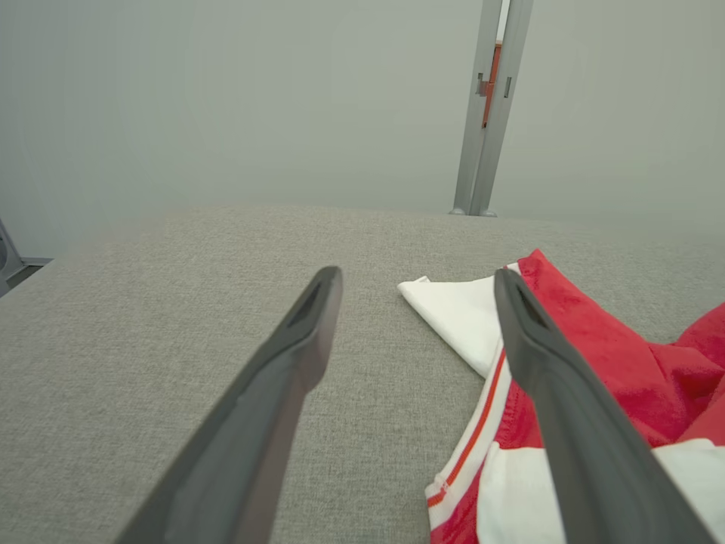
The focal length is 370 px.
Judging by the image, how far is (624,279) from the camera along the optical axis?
315 millimetres

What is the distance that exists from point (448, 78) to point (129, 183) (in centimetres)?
65.6

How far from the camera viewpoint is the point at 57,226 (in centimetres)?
84.7

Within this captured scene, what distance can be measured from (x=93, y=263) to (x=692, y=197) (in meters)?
1.028

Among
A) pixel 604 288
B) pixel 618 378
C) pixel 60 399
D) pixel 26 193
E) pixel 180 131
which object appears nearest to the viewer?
pixel 618 378

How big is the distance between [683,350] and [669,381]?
2.5 cm

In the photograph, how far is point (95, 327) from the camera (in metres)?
0.278

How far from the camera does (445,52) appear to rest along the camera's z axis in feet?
1.977

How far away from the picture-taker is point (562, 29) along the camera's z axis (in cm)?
56.3

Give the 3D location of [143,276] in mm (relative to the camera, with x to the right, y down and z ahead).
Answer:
(-183, 4, 330)

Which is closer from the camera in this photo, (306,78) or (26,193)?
(306,78)

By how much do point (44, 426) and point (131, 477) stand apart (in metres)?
0.067

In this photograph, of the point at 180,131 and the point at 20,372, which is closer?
the point at 20,372

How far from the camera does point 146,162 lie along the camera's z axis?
0.753 meters

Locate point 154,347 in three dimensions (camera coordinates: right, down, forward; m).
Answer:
(-0.136, 0.049, 0.259)

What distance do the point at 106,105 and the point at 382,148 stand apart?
0.504m

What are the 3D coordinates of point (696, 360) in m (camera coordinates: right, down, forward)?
(0.195, 0.053, 0.192)

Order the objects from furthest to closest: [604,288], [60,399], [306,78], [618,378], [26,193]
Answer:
[26,193], [306,78], [604,288], [60,399], [618,378]

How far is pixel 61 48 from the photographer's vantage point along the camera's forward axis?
646 millimetres

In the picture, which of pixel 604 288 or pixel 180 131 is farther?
pixel 180 131

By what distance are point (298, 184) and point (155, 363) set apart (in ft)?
1.839

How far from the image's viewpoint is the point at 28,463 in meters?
0.197

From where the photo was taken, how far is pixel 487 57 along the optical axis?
1.972 feet
